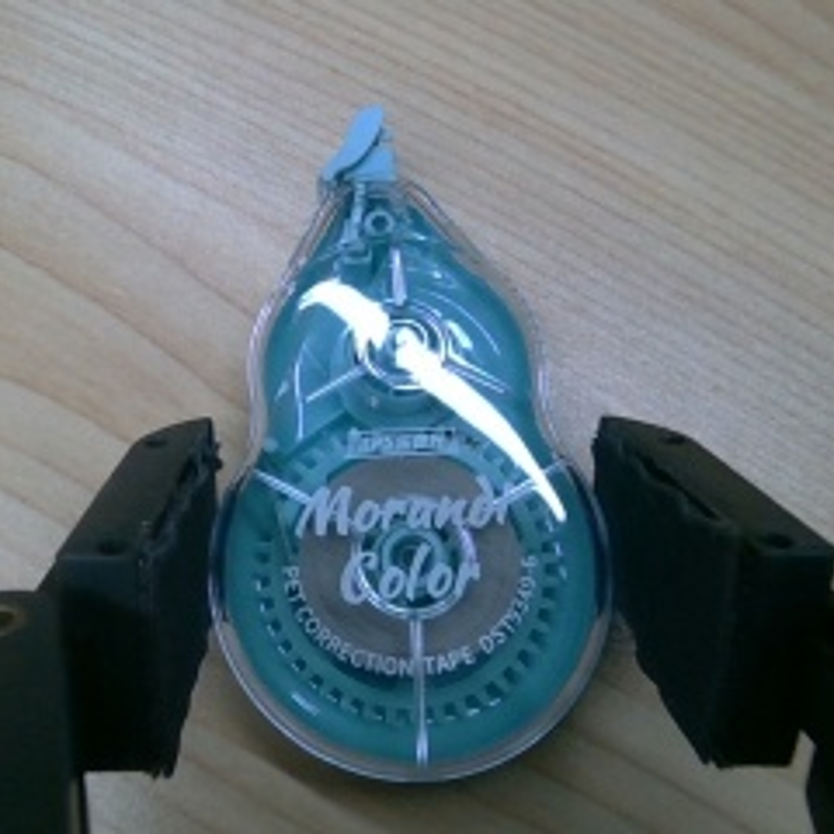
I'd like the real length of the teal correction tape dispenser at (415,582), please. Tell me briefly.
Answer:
Around 6.2 centimeters long.
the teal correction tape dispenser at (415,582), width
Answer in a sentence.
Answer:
My estimate is 3.9 centimeters.
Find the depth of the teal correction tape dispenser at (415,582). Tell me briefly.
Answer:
8.2 centimeters.
